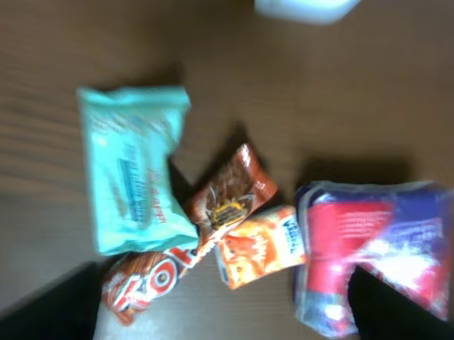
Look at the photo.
Plotting raw top-origin pixel (x, y) centers on a standard y-up chart, which point sits nearer the chart's bottom, the orange packet located at (261, 246) or the teal packet located at (132, 116)?
=> the teal packet
Say someone nudges the teal packet located at (132, 116) straight away from the middle of the picture. Would it slide left or right?
=> left
If a bug swapped left and right in a detector, which object would it wrongly call the right one, the orange packet located at (261, 246) or the teal packet located at (132, 116)?
=> the teal packet
